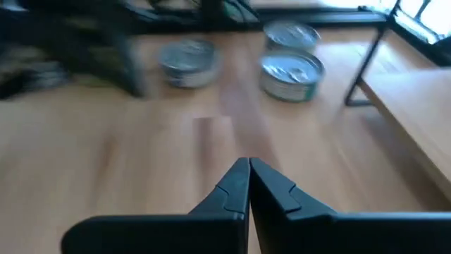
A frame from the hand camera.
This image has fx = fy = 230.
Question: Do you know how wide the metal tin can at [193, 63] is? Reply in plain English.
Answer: The width of the metal tin can at [193, 63] is 3.2 inches.

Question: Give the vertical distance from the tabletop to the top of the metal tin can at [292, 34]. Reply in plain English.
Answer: The top of the metal tin can at [292, 34] is 1.4 inches above the tabletop.

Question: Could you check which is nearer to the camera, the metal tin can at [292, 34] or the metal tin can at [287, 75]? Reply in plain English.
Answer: Comparing the metal tin can at [292, 34] and the metal tin can at [287, 75], the smaller distance from the camera belongs to the metal tin can at [287, 75].

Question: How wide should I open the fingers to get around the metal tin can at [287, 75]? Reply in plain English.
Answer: The metal tin can at [287, 75] measures 3.2 inches across.

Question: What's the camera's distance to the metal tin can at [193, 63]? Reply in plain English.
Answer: In camera coordinates, the metal tin can at [193, 63] has a depth of 12.3 inches.

